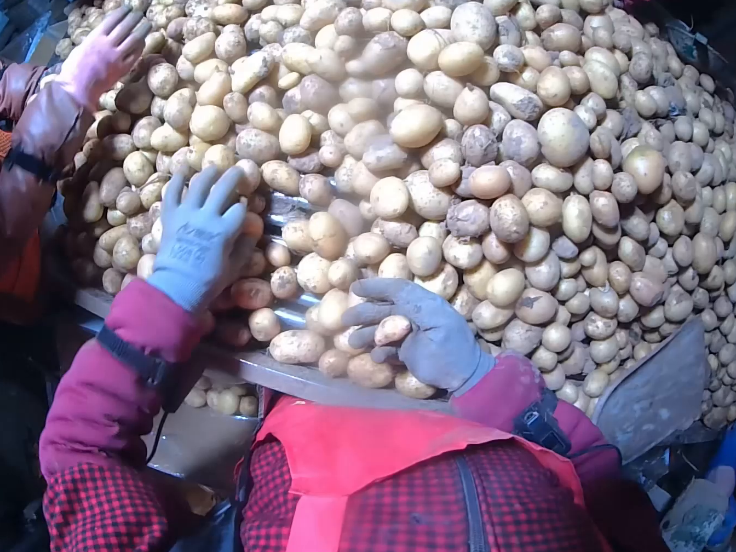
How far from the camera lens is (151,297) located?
25.5 centimetres

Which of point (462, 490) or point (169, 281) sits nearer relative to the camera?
point (462, 490)

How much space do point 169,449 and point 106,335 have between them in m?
0.376

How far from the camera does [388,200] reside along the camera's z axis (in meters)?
0.329

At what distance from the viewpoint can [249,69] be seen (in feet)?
1.156

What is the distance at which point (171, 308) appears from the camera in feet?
0.865

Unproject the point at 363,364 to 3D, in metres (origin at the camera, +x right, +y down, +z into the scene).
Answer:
(-0.006, 0.106, 0.395)

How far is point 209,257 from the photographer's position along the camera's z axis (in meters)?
0.302

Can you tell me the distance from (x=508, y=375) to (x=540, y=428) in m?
0.063

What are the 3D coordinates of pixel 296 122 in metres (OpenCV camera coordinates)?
(-0.084, -0.184, 0.367)

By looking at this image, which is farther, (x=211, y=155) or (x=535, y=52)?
(x=211, y=155)

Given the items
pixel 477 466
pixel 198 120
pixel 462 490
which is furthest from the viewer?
pixel 198 120

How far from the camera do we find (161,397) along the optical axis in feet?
0.909

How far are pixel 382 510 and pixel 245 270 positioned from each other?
30.8 cm

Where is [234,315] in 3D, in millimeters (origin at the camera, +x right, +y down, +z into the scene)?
(-178, 53, 424)

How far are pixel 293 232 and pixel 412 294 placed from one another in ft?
0.558

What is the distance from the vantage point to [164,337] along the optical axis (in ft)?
0.828

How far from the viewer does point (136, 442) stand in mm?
237

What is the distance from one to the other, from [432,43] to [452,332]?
0.968ft

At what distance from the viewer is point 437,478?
17.4cm

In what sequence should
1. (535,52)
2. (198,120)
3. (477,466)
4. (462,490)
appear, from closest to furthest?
(462,490) < (477,466) < (535,52) < (198,120)

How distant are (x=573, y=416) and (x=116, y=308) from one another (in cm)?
47.5

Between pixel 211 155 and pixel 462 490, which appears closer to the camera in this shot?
pixel 462 490
